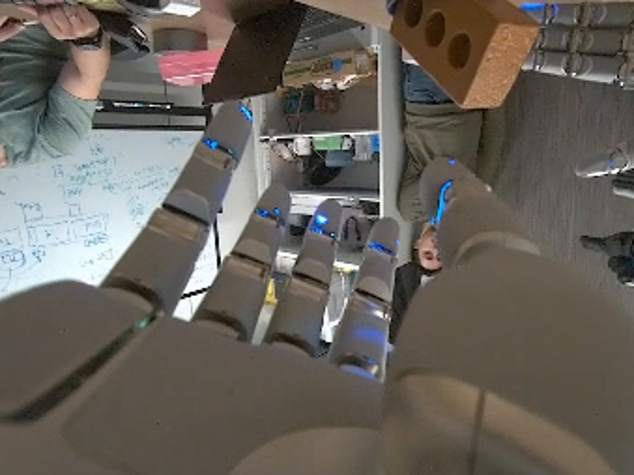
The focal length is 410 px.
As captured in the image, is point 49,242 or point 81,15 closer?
point 81,15

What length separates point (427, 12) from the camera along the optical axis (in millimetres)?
290

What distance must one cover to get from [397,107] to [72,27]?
116.6 centimetres

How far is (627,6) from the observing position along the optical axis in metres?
0.30

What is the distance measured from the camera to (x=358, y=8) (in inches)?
26.36

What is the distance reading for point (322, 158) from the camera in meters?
2.56

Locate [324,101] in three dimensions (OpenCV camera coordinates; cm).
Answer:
(6.1, -73.1, 245.7)

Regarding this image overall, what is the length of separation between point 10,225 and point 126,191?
0.43 metres

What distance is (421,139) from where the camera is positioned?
69.91 inches

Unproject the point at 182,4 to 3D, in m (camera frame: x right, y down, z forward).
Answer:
(-0.229, -0.377, 0.773)

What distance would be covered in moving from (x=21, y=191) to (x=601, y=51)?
1.99m

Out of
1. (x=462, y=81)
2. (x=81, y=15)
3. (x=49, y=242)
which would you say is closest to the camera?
(x=462, y=81)

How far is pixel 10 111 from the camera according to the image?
1.31m

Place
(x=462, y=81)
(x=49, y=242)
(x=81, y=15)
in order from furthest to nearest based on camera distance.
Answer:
(x=49, y=242)
(x=81, y=15)
(x=462, y=81)

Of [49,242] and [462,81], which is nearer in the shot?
[462,81]

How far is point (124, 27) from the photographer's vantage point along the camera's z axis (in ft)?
3.26

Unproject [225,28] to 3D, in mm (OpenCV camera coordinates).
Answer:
(-221, -484, 1093)

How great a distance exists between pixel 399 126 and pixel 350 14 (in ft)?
3.62

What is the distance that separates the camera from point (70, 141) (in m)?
1.40

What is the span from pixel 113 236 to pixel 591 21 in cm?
206.7

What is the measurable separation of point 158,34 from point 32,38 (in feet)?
1.34

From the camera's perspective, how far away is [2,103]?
129.2 centimetres

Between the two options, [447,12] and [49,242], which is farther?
[49,242]
